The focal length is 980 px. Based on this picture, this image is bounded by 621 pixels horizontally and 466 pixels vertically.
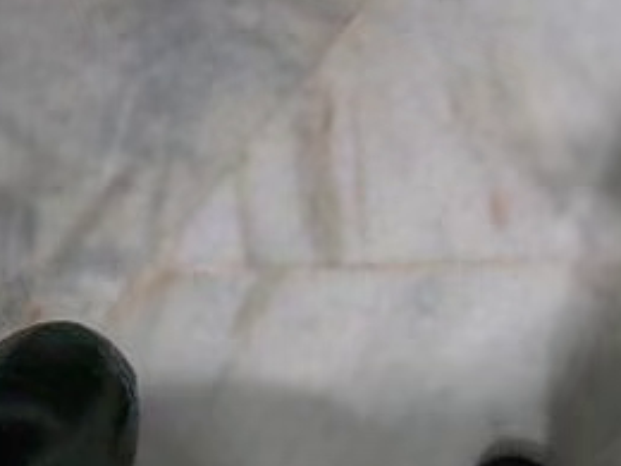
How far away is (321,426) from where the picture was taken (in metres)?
0.648

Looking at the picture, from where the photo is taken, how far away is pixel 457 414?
63.5 cm

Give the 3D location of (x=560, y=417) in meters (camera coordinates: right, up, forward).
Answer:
(0.165, -0.121, 0.625)

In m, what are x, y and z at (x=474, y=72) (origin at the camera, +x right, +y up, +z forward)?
(0.112, 0.108, 0.663)

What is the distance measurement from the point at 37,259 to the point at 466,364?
1.009 feet

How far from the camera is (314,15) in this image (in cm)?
68.5

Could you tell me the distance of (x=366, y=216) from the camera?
66.2 cm

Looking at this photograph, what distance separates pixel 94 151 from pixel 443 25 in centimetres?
25.8

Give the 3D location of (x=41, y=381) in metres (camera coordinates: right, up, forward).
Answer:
(-0.024, -0.013, 0.088)

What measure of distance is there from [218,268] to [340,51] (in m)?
0.171

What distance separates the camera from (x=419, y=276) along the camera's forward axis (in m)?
0.651

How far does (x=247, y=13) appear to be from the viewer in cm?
69.3

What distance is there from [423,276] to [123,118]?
0.781 ft

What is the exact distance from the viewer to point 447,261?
65.0 centimetres

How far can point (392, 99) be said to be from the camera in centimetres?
66.9

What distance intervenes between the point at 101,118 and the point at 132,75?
0.037 m

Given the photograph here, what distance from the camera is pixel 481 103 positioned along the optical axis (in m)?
0.660

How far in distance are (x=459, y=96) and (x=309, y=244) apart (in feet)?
0.470
